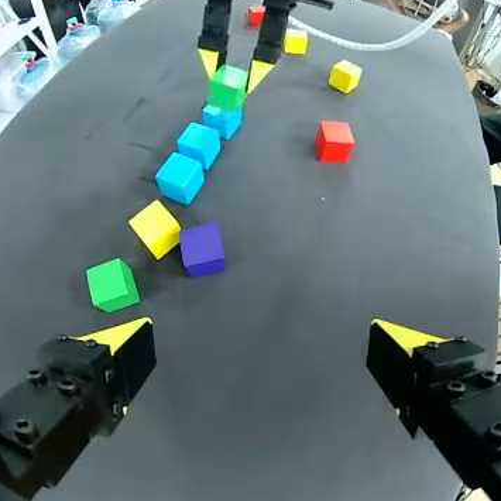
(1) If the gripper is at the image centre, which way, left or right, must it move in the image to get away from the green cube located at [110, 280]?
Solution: Right.
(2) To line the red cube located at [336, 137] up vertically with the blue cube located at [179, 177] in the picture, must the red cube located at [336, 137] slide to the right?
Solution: No.
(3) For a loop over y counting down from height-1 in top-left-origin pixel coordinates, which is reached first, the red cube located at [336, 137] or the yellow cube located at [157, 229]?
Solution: The yellow cube.
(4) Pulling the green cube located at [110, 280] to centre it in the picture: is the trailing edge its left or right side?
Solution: Left.
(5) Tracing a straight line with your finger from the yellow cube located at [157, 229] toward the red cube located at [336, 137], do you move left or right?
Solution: Right.
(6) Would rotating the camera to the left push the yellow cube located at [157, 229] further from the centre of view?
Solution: No.
